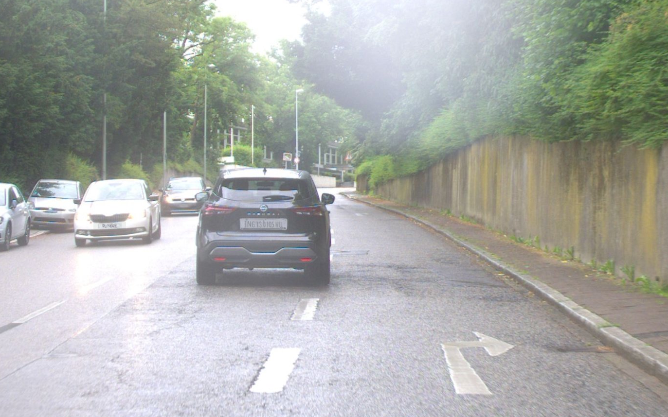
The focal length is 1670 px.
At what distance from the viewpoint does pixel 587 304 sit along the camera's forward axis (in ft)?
60.7

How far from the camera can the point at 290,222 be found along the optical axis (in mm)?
21699

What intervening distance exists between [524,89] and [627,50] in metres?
10.5

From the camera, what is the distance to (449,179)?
62625 millimetres

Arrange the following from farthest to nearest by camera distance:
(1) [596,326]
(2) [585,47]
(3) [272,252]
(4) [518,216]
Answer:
(4) [518,216]
(2) [585,47]
(3) [272,252]
(1) [596,326]

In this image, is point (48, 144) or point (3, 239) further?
point (48, 144)

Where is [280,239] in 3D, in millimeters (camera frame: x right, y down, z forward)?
(-698, 397, 21673)

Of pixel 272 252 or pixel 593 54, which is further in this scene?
pixel 593 54

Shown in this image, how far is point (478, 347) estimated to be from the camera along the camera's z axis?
48.7ft

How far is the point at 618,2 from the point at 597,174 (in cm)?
407

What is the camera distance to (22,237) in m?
36.2

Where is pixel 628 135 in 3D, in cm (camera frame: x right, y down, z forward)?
(410, -101, 2317)

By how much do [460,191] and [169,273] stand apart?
3360 cm

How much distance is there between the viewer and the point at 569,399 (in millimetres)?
11422

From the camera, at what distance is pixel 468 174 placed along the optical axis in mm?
54673

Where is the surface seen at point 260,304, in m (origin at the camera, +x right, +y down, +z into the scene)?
(-0.85, 1.10, 19.28)

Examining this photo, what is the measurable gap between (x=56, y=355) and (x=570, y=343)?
4.76 m

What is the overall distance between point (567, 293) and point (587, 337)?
4.17m

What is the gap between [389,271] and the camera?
26.4 metres

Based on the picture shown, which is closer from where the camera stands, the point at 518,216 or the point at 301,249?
the point at 301,249

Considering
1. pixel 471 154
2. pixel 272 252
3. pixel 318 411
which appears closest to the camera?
pixel 318 411

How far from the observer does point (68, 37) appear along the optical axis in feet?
167

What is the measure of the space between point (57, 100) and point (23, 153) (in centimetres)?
199
